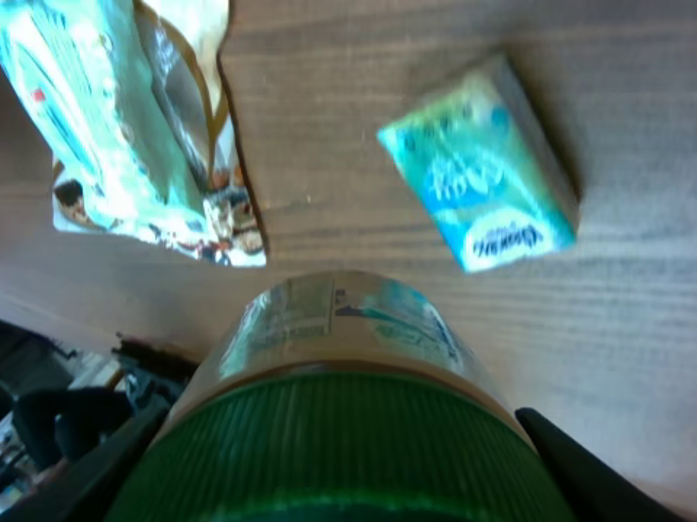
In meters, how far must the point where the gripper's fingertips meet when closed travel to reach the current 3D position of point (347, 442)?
0.038

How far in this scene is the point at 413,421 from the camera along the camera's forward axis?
0.205 feet

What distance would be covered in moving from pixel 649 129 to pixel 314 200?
0.160 meters

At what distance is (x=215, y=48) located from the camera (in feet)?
0.730

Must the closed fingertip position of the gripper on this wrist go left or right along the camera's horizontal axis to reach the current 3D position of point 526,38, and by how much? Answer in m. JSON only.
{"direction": "right", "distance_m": 0.062}

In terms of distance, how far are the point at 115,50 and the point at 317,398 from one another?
0.194 metres

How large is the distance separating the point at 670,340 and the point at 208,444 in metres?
0.221

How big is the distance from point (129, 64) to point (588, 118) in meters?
0.189

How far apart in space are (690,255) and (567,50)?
9.5 cm

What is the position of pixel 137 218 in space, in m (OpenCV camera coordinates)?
(-0.117, -0.024, 0.262)

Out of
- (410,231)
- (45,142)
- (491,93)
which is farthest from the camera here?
(45,142)

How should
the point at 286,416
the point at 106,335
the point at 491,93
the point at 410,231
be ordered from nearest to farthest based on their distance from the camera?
1. the point at 286,416
2. the point at 491,93
3. the point at 410,231
4. the point at 106,335

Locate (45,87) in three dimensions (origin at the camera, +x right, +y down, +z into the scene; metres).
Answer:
(-0.137, -0.079, 0.213)

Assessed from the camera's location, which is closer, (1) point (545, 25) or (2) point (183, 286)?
(1) point (545, 25)

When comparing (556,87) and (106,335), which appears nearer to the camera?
(556,87)

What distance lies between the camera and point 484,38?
17.1cm

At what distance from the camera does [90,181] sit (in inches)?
9.90

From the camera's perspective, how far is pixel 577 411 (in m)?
0.265

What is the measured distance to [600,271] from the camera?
8.08 inches

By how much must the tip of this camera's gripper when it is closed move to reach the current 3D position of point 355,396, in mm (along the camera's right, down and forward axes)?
(0, -16, -30)

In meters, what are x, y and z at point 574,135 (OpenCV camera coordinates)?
(0.086, -0.048, 0.176)

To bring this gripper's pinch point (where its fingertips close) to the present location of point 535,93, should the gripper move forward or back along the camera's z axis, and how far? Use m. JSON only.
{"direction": "forward", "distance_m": 0.079}

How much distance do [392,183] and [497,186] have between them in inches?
2.65

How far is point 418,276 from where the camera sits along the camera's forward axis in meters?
0.259

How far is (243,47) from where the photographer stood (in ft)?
0.731

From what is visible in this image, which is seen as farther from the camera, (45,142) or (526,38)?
(45,142)

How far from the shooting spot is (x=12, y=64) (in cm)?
20.8
